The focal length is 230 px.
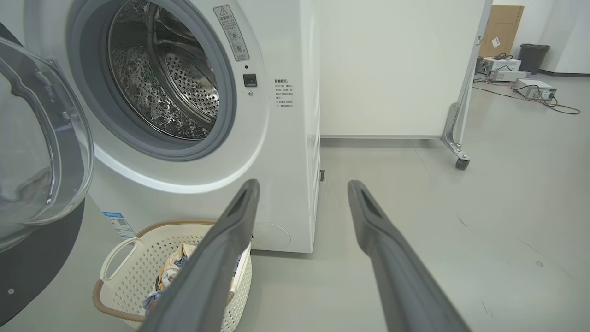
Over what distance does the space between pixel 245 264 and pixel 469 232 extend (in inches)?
24.58

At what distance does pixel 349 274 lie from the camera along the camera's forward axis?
550 millimetres

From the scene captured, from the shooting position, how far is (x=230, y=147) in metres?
0.447

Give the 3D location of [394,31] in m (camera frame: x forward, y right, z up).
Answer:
(0.816, 0.369, 0.482)

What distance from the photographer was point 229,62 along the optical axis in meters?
0.362

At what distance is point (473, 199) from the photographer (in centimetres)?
73.9

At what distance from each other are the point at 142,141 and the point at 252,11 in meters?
0.351

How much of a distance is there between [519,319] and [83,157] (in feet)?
2.945

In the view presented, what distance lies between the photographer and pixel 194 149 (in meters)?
0.456

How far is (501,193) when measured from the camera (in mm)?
751

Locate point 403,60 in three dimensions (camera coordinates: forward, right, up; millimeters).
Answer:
(862, 424, 395)

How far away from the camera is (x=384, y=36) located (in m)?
0.828

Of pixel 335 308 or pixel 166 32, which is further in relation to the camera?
pixel 166 32

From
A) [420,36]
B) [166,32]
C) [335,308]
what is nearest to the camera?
[335,308]

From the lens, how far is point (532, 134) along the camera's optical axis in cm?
109.0

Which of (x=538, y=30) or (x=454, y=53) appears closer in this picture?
(x=454, y=53)

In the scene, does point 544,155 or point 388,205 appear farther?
point 544,155

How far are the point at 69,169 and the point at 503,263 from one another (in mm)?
944

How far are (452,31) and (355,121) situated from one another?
1.537 feet

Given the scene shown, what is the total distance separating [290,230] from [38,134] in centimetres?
47.8

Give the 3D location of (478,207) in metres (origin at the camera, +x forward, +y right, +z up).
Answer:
(0.706, 0.590, -0.141)

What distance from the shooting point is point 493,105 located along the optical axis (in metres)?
1.457

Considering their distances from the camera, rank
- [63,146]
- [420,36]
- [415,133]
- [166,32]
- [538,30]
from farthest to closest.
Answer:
[538,30] → [415,133] → [420,36] → [166,32] → [63,146]
